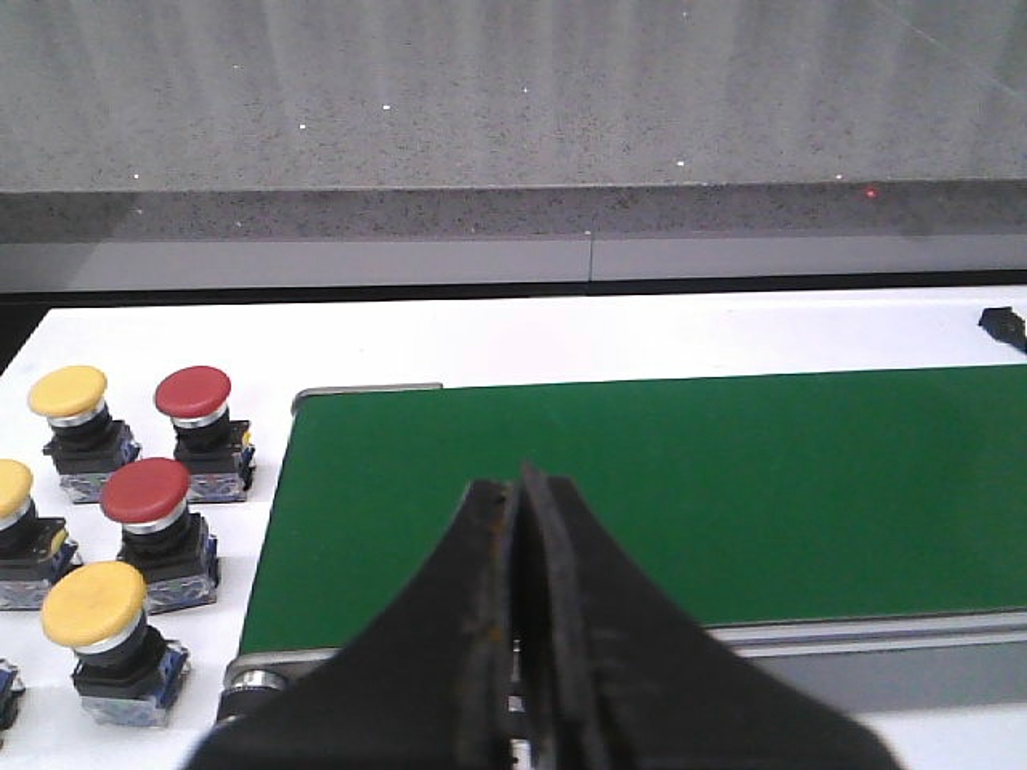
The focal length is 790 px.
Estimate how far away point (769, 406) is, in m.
0.408
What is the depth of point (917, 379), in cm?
42.2
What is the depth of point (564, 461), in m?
0.379
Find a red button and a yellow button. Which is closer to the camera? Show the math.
Red button: at (190, 393), depth ≈ 40.9 cm
Yellow button: at (98, 600), depth ≈ 31.1 cm
Comparison: 31.1 < 40.9
Closer to the camera: yellow button
